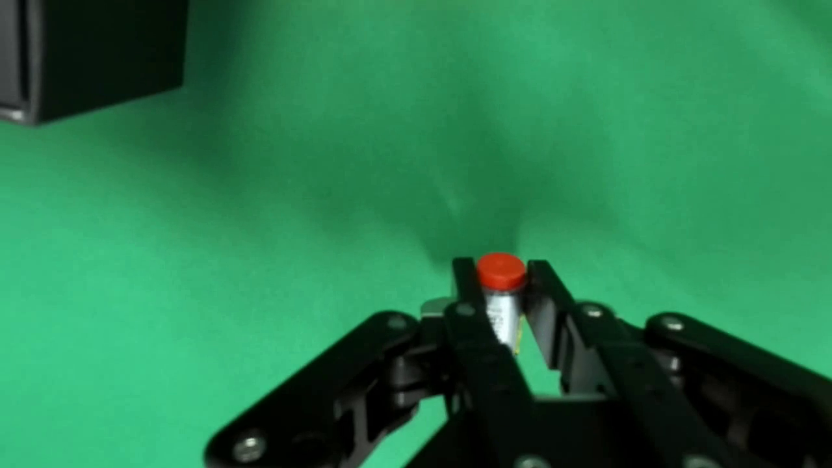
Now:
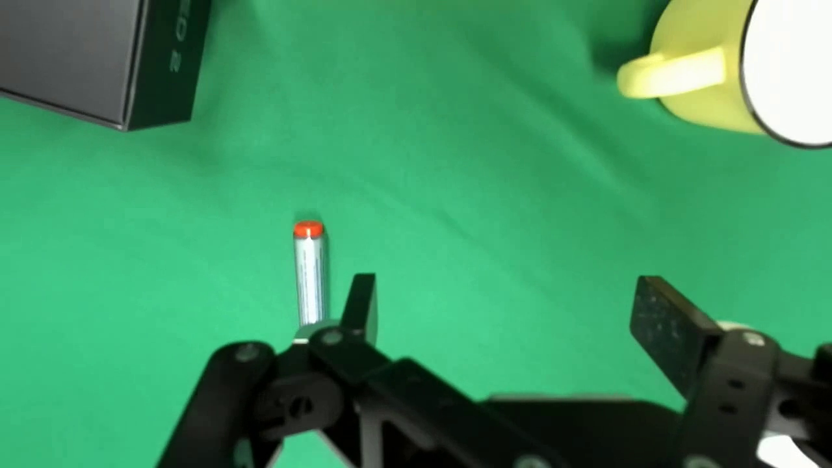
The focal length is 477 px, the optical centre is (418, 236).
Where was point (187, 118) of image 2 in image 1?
[176, 83]
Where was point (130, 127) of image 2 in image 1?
[43, 115]
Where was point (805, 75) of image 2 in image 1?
out of view
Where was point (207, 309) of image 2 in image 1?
[241, 390]
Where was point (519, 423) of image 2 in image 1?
on the gripper
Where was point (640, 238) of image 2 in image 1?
out of view
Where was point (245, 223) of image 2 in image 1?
[293, 256]
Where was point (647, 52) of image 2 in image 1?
out of view
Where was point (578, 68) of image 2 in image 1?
out of view
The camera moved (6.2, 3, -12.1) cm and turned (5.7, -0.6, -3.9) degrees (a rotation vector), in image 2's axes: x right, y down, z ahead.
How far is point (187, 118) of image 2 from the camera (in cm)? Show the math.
Match in image 1: (176, 83)
Lens distortion: small
Without the rotation = (176, 83) rotated by (-5.7, 0.6, 3.9) degrees = (198, 119)
Shift in x = 198 - 187 = 11 px
Pixels from centre = 198 - 418 = -220 px
Depth = (focal length * move right - pixels from centre * move ahead) / shift = (477 * 6.2 - (-220) * (-12.1)) / 11 = (2957.4 - 2662) / 11 = 295.4 / 11 = 26.9 cm
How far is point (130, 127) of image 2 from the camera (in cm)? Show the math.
Match in image 1: (43, 115)
Lens distortion: small
Without the rotation = (43, 115) rotated by (-5.7, 0.6, 3.9) degrees = (66, 141)
Shift in x = 66 - 130 = -64 px
Pixels from centre = 66 - 418 = -352 px
Depth = (focal length * move right - pixels from centre * move ahead) / shift = (477 * 6.2 - (-352) * (-12.1)) / (-64) = (2957.4 - 4259.2) / (-64) = -1301.8 / (-64) = 20.3 cm
